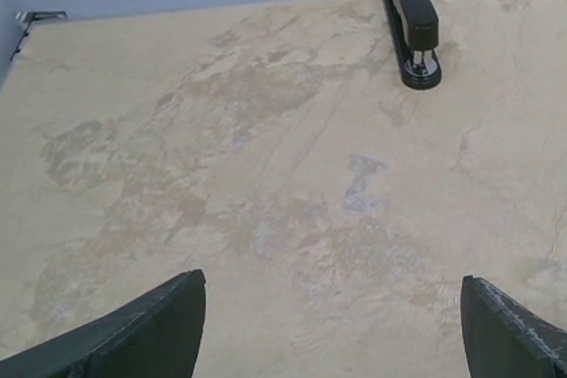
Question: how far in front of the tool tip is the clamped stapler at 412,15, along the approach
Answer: ~13.1 in

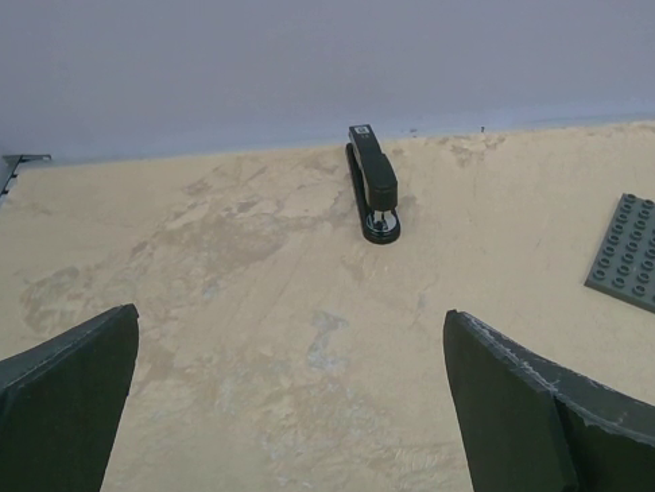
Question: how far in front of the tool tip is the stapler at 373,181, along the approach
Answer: ~10.8 in

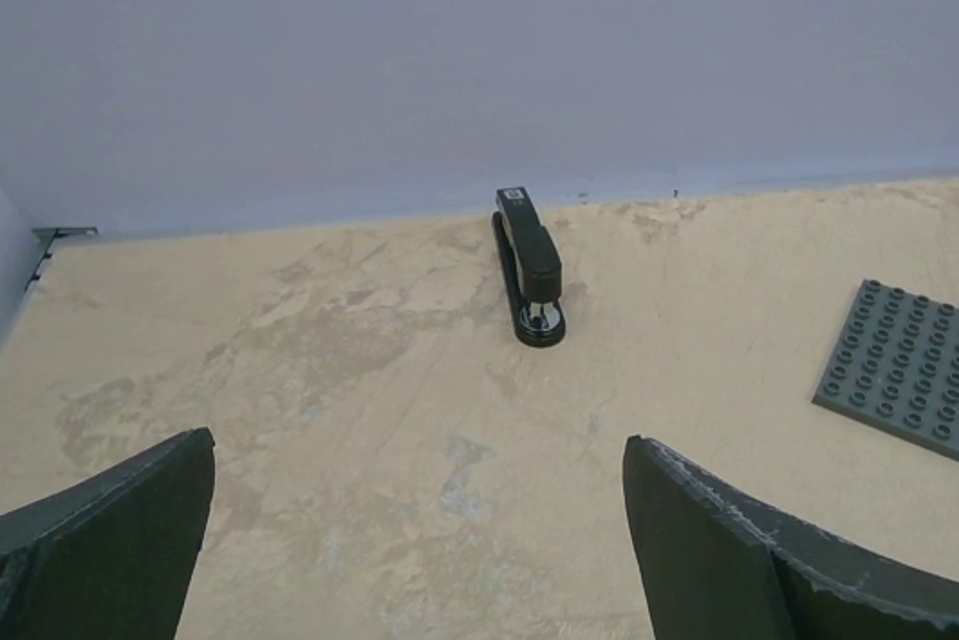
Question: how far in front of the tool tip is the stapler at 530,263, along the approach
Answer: ~10.8 in

